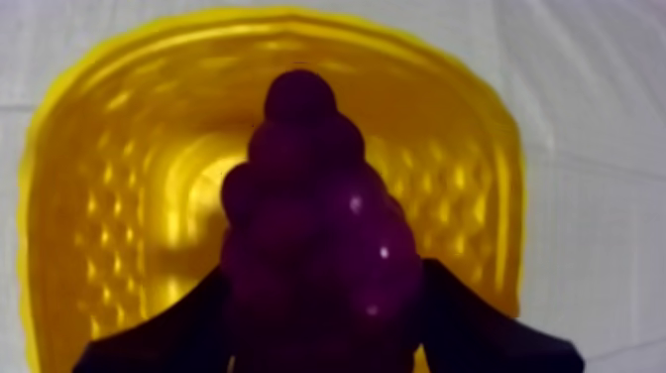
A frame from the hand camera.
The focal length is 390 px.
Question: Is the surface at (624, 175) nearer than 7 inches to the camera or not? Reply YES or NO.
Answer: NO.

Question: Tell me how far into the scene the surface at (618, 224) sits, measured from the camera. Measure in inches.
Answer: 10.5 inches.

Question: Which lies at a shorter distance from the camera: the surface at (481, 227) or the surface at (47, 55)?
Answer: The surface at (481, 227).

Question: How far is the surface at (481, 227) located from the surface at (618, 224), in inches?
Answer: 8.4 inches.

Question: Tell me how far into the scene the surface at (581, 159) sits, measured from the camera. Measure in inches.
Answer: 10.2 inches.

